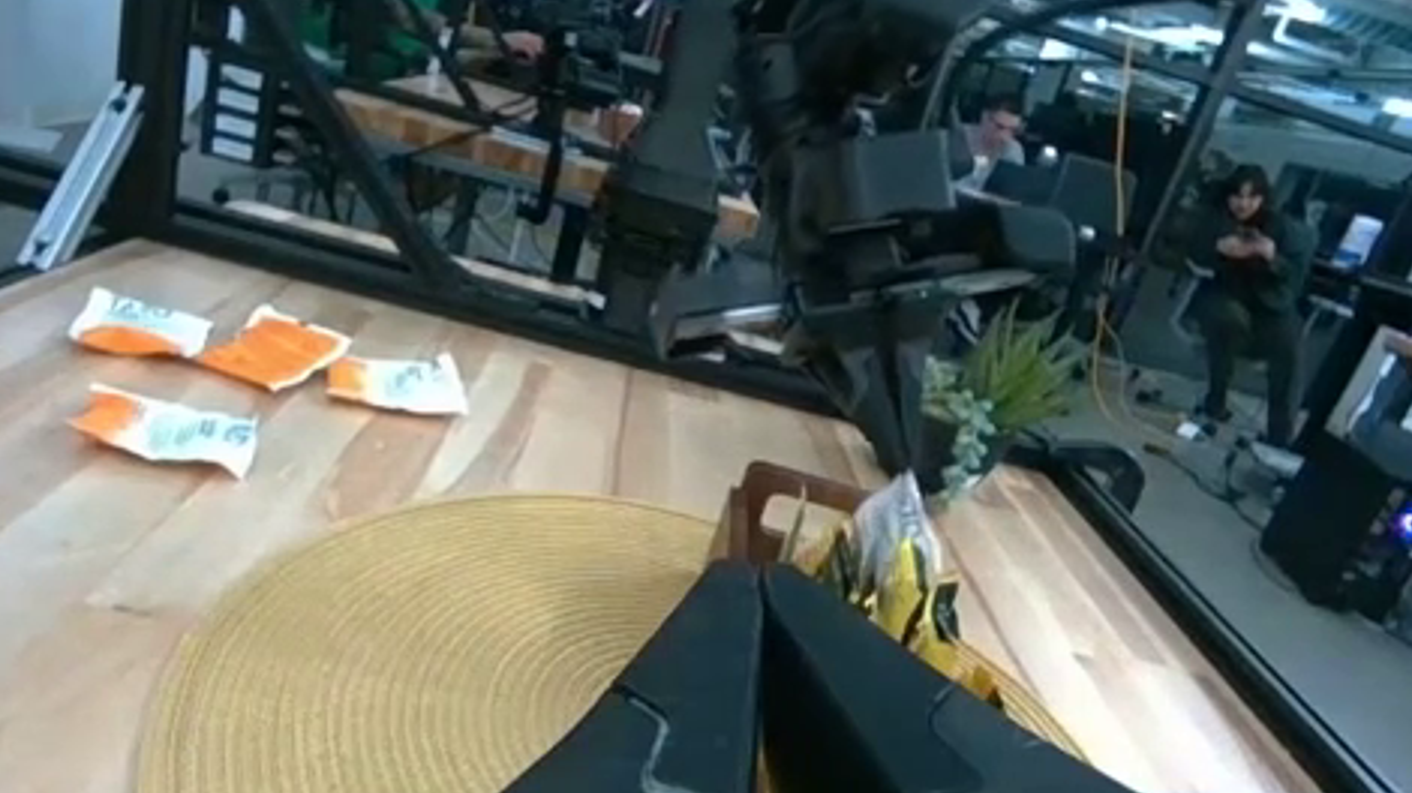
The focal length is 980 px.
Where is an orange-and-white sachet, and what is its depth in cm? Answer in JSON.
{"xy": [154, 428], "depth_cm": 46.2}
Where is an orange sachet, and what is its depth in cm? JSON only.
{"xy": [280, 349], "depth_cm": 56.8}
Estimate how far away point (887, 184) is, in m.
0.386
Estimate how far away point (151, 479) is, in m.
0.423
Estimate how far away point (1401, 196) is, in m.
3.621
